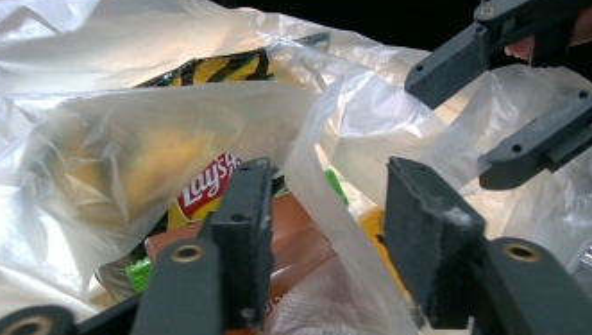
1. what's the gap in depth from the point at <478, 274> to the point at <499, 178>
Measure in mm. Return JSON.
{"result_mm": 69}
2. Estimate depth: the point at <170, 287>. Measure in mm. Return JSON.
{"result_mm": 61}
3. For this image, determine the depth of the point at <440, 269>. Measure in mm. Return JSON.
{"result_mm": 71}
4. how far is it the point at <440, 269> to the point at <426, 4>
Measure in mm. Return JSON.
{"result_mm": 1219}
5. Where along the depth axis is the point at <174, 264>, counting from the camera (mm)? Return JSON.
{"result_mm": 67}
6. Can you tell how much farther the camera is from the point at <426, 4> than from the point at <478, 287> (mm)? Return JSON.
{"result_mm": 1060}
